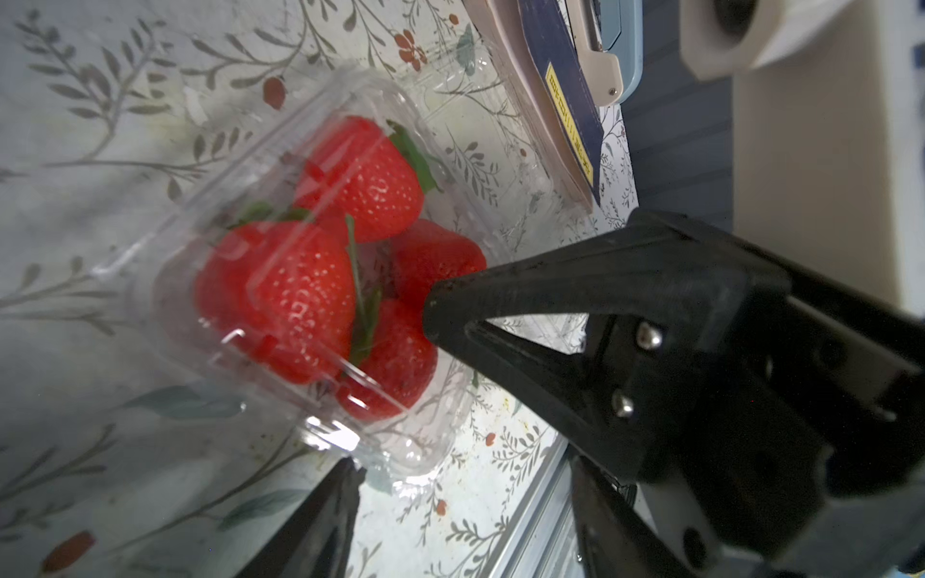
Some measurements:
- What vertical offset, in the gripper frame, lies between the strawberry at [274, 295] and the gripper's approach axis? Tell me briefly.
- 0.051 metres up relative to the gripper axis.
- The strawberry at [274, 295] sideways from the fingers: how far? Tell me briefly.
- Roughly 0.045 metres left for the strawberry at [274, 295].
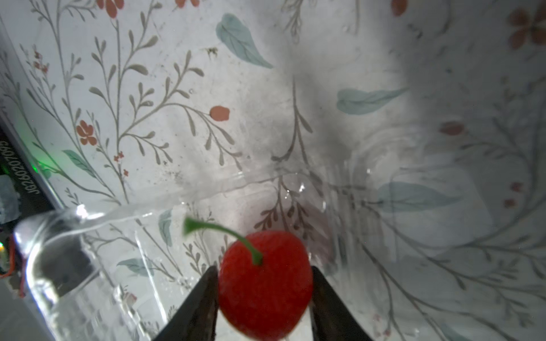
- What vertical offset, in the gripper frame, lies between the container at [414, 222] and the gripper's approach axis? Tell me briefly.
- 0.029 metres up relative to the gripper axis.
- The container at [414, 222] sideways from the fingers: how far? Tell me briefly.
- Roughly 0.067 metres right for the container at [414, 222].
